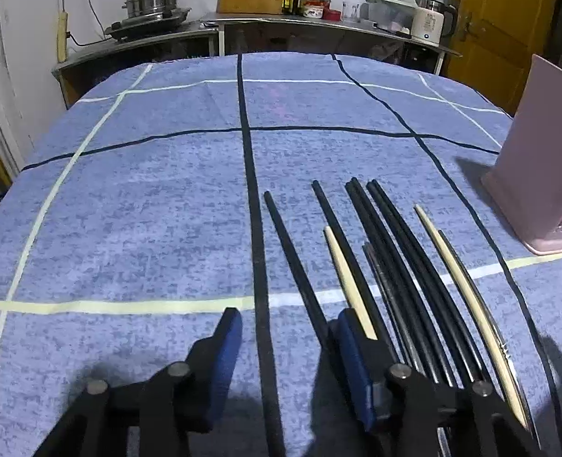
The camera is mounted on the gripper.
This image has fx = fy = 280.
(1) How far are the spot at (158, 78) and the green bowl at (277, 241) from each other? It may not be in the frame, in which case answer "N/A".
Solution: N/A
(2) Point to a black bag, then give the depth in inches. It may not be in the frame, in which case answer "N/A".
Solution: N/A
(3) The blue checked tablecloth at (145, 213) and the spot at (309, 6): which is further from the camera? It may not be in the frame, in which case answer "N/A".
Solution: The spot at (309, 6) is more distant.
